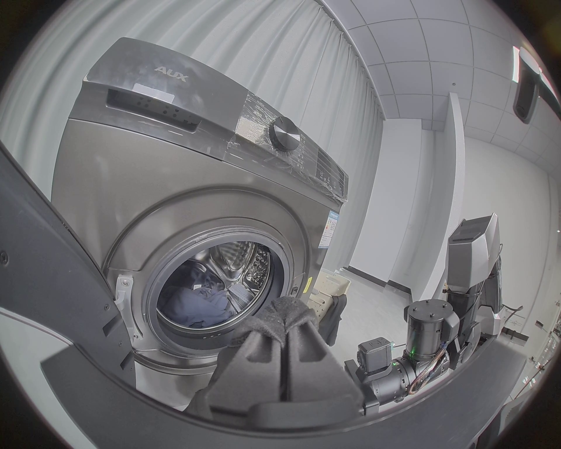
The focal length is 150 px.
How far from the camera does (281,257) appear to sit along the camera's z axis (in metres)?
0.328

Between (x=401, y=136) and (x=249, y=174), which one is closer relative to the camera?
(x=249, y=174)

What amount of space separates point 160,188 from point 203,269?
483 mm

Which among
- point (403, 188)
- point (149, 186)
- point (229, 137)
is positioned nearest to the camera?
point (149, 186)

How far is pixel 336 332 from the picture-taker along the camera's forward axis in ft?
2.079

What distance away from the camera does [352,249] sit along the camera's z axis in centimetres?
232.0

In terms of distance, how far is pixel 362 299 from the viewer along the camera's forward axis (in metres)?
1.454

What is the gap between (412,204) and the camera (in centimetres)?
188.3

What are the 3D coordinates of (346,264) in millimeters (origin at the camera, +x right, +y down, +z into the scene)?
(1097, 676, 2365)

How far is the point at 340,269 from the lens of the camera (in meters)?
2.258

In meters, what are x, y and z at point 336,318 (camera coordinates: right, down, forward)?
(0.270, 0.459, 0.635)

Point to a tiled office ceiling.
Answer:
(421,53)

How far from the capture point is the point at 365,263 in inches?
89.53

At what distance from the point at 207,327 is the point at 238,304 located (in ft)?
0.626

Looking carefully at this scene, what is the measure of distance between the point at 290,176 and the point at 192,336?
0.431 metres

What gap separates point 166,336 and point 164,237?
0.196 metres

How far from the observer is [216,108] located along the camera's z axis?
0.153m

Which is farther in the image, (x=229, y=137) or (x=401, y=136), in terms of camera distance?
(x=401, y=136)
